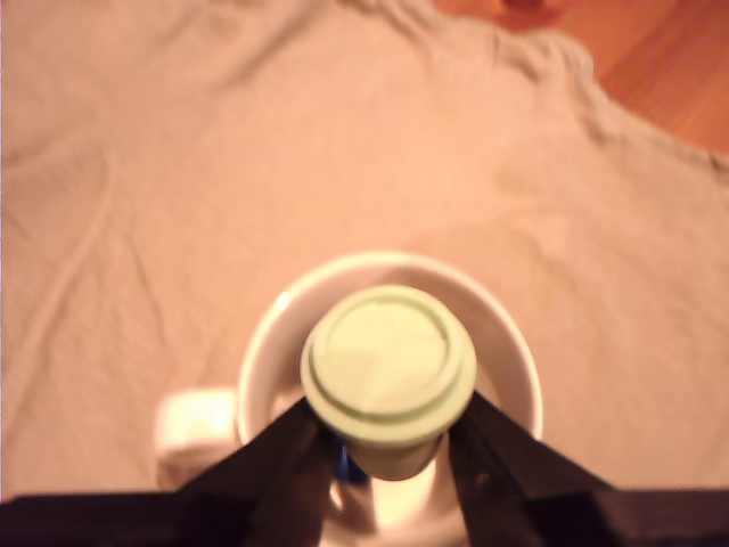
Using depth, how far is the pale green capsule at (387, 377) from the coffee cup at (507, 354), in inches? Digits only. 2.6
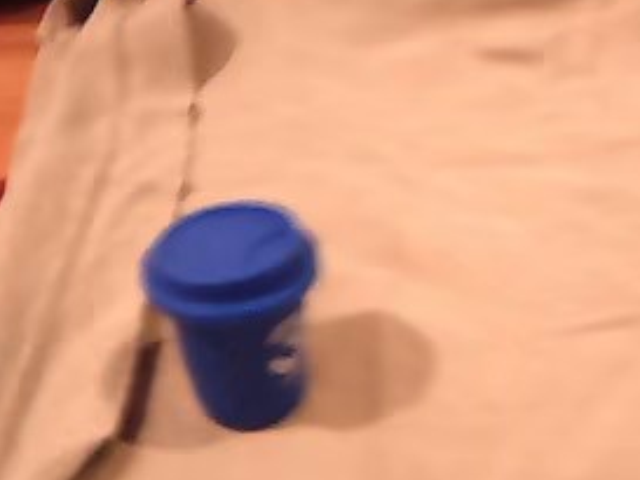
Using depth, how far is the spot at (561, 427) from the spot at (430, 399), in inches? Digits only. 1.1
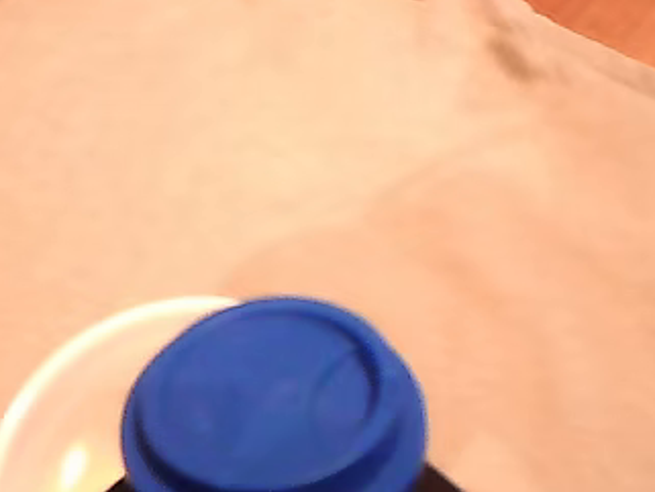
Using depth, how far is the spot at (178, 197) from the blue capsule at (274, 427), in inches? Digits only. 7.5
